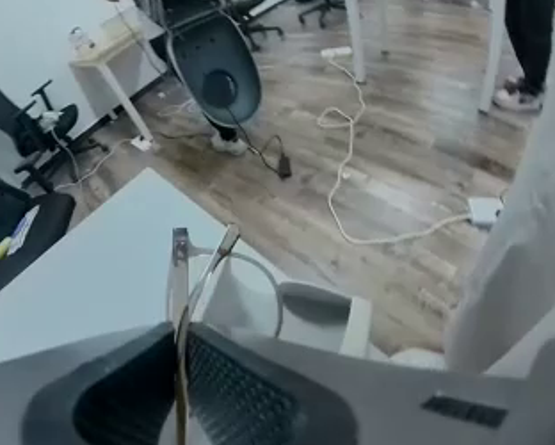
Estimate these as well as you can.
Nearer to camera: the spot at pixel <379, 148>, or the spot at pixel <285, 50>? the spot at pixel <379, 148>
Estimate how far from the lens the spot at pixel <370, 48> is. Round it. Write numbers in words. one hundred eighty-six centimetres
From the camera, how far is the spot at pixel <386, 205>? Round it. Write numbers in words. one hundred twelve centimetres
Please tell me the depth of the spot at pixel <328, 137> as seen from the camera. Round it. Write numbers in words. one hundred forty-two centimetres
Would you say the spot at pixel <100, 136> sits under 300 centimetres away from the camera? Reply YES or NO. YES
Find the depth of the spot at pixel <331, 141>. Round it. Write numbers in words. one hundred forty centimetres
